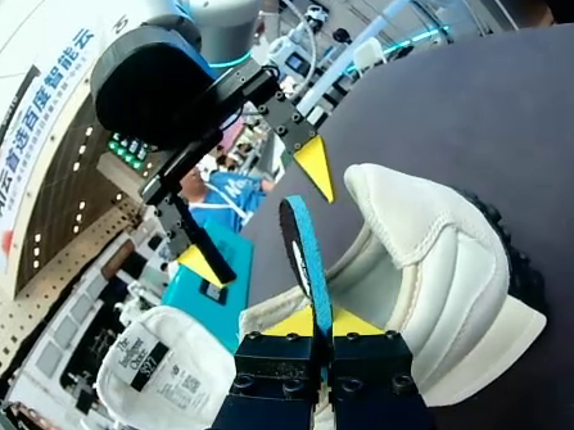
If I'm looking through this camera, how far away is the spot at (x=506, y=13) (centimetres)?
It's 87.3 centimetres away.
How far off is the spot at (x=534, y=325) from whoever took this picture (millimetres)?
I'd estimate 84 millimetres.
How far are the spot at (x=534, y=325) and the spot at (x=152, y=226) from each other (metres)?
I'd say 8.205 metres.
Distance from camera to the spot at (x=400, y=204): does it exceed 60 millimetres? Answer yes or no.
yes
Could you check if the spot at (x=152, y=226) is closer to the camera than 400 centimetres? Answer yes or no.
no
